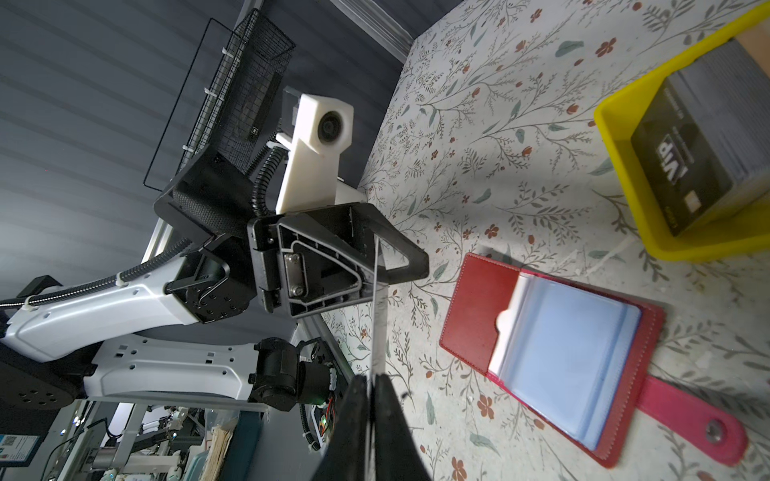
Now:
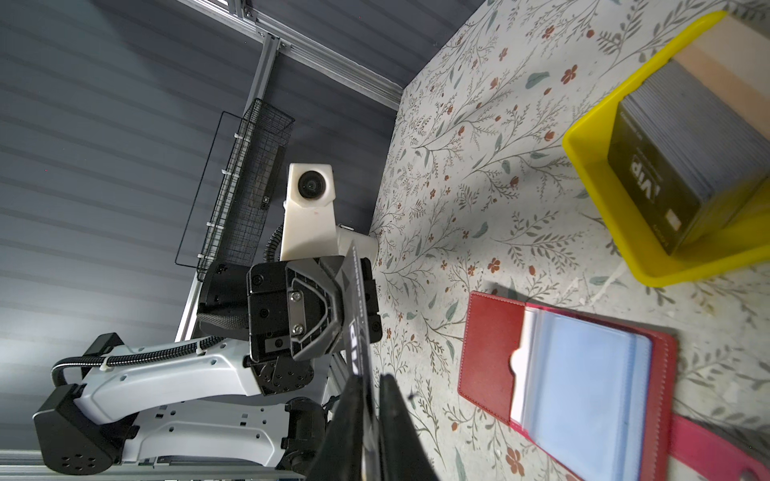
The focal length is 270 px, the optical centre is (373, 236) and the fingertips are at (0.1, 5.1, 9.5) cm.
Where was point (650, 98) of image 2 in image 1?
[701, 76]
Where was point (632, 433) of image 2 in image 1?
[607, 388]
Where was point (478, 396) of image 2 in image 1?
[459, 349]
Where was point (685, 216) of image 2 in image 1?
[708, 198]
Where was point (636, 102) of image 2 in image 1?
[684, 79]
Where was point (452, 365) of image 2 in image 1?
[434, 320]
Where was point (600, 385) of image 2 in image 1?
[584, 346]
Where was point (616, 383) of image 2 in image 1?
[600, 345]
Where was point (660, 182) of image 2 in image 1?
[689, 163]
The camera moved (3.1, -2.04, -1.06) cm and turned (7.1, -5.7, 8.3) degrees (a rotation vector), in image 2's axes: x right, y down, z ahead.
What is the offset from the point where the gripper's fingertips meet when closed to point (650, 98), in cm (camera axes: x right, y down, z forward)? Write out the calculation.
Match in image 1: (701, 76)
Lens distortion: small
Corrected for the turn = (701, 76) rotated by (-7.1, 5.7, -8.3) degrees = (718, 53)
Parallax in x = 718 - 650 = 68 px
Pixels from centre = 718 - 373 = 345 px
Depth = (focal length · move right - pixels from centre · move ahead) / parallax = (270 · 3.1 - 345 · (-1.06)) / 68 = (837 - (-365.7)) / 68 = 1202.7 / 68 = 17.7 cm
Right of the camera ≈ 18.2 cm
Down from the camera ≈ -8.4 cm
From the fingertips = (right, down, depth) - fingertips = (18.2, -8.4, 17.7) - (0.1, 5.1, 9.5) = (18.1, -13.5, 8.2) cm
Would the fingertips close on that exact spot? no
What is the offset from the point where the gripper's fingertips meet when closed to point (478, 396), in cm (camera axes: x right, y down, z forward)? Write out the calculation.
Match in image 1: (459, 349)
Lens distortion: small
Corrected for the turn = (459, 349) rotated by (-7.1, 5.7, -8.3) degrees = (516, 379)
Parallax in x = 516 - 478 = 38 px
Pixels from centre = 516 - 373 = 143 px
Depth = (focal length · move right - pixels from centre · move ahead) / parallax = (270 · 3.1 - 143 · (-1.06)) / 38 = (837 - (-151.58)) / 38 = 988.58 / 38 = 26.0 cm
Right of the camera ≈ 10.1 cm
Down from the camera ≈ 14.4 cm
From the fingertips = (right, down, depth) - fingertips = (10.1, 14.4, 26.0) - (0.1, 5.1, 9.5) = (10.0, 9.3, 16.5) cm
Would the fingertips close on that exact spot? no
